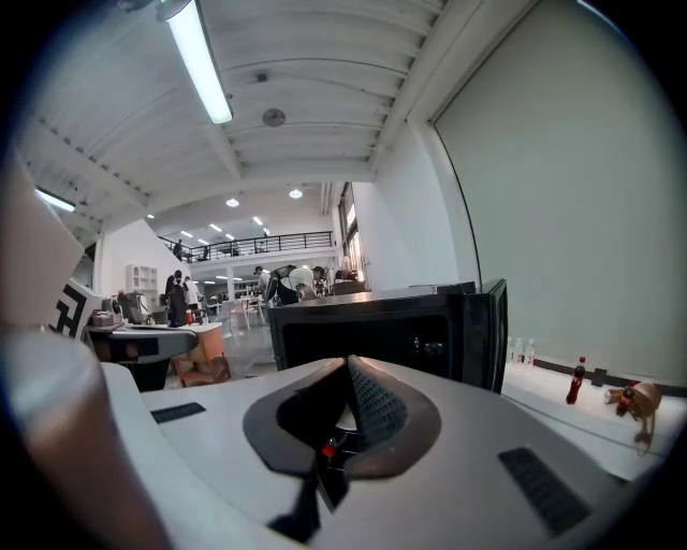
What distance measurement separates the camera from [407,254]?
1895 mm

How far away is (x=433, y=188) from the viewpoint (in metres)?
1.303

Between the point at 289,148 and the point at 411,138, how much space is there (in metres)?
1.604

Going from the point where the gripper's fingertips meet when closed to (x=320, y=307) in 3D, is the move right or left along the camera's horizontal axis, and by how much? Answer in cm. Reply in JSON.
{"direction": "left", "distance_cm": 4.3}

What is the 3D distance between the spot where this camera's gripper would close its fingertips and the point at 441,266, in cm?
151.6

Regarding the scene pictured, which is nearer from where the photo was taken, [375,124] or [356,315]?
[356,315]

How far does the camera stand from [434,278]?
146.1 cm

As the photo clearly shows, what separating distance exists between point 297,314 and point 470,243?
1.473 meters

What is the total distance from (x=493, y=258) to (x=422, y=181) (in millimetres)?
987

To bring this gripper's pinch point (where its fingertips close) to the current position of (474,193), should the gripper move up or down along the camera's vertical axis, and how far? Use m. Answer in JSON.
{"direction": "up", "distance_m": 0.754}

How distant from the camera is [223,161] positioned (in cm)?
155.3

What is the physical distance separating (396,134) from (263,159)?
1.879 m

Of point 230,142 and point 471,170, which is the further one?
point 230,142

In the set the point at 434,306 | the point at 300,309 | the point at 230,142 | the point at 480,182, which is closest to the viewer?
the point at 434,306

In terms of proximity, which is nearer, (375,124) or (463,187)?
(463,187)

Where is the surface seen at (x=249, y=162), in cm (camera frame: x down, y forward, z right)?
(-165.2, 191.1, -141.2)

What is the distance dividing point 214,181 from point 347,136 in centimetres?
205.6

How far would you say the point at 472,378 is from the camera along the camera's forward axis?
19.3cm

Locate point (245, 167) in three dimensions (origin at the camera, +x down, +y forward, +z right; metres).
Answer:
(-1.623, 1.954, -1.507)

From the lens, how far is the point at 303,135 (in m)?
1.714

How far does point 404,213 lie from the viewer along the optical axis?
6.097 ft

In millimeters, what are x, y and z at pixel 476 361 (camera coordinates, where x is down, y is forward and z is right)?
(131, 191, 197)

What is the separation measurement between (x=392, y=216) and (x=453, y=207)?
1.033m

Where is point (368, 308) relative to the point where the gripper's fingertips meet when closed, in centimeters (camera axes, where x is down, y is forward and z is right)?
(0.7, 18.0, 4.8)

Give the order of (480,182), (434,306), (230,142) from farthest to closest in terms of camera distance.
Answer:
(230,142)
(480,182)
(434,306)

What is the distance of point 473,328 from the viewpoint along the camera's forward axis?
7.81 inches

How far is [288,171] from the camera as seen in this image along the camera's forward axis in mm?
2122
